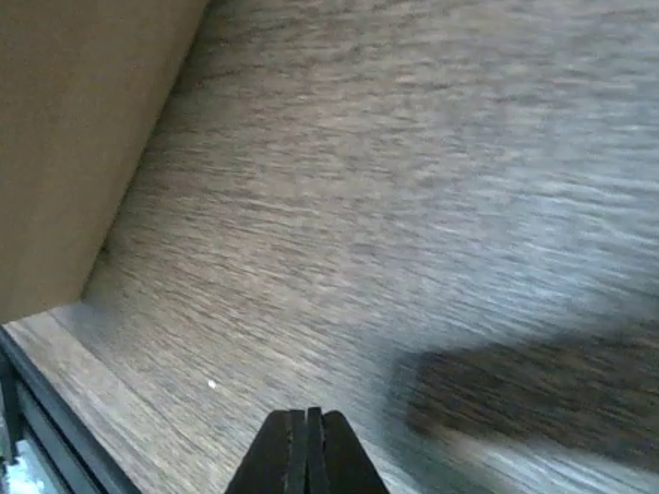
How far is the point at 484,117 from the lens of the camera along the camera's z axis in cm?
7.4

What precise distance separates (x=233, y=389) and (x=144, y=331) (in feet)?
0.164

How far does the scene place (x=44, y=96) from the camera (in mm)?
107

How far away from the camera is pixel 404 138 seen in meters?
0.084

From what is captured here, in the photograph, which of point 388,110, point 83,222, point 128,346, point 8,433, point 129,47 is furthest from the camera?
point 8,433

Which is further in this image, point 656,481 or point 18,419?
point 18,419

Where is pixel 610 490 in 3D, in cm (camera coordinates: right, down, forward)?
(3.3, 2.8, 7.0)

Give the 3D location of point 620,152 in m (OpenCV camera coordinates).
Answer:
(0.030, -0.010, 0.063)

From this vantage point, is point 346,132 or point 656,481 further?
point 346,132

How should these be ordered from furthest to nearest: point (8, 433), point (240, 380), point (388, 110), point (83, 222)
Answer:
point (8, 433)
point (83, 222)
point (240, 380)
point (388, 110)

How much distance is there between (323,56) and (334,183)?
0.068 feet

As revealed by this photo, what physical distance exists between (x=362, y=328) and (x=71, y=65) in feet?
0.234

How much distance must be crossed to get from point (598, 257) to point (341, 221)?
42mm

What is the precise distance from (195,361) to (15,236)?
0.057 meters

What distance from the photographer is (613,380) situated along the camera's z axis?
0.222 feet

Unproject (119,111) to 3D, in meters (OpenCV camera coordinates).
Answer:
(-0.047, -0.030, 0.129)

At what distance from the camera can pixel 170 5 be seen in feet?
0.355

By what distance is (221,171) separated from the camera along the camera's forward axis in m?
0.124

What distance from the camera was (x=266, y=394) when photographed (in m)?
0.126

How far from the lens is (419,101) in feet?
0.267

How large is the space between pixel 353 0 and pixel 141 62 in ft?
0.172

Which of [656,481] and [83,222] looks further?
[83,222]

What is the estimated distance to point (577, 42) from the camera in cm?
6.4
